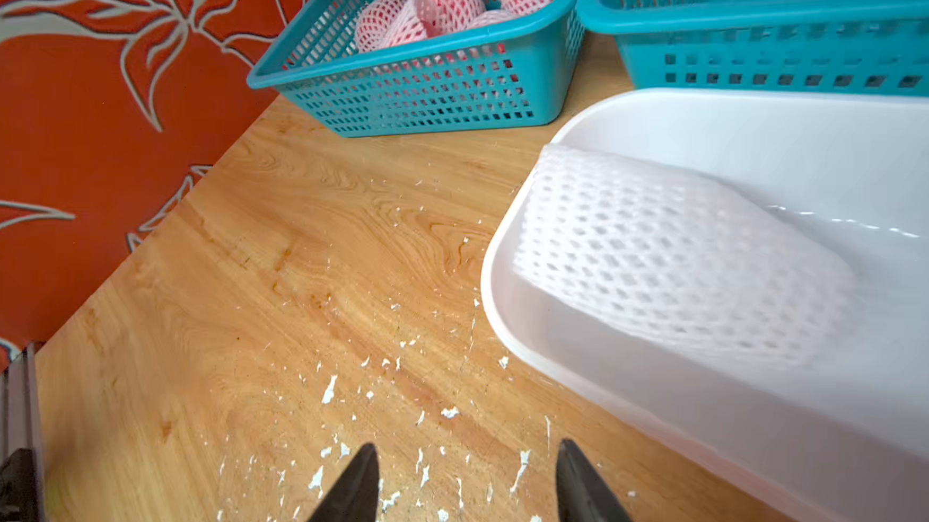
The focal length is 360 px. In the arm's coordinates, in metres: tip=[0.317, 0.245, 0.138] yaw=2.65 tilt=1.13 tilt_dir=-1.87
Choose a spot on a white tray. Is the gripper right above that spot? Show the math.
White tray: at (852, 441)
Going straight down, the gripper lands at: (554, 498)
Error right in the picture: about 0.128 m
Error up in the picture: about 0.017 m
Picture right, in the arm's axes = (cos(yaw), sin(yaw)) = (cos(2.65), sin(2.65)) = (-0.882, 0.472)
Picture up, in the arm's axes = (-sin(yaw), cos(yaw)) = (-0.472, -0.882)
Move = error right * picture right + error up * picture up = 0.128 * (-0.882, 0.472) + 0.017 * (-0.472, -0.882) = (-0.121, 0.045) m
Goal = tip + move = (0.317, 0.245) + (-0.121, 0.045) = (0.196, 0.290) m
Length of the move = sqrt((-0.121)^2 + 0.045^2) = 0.129 m
Lined up (within 0.02 m)? 0.129 >= 0.02, so no
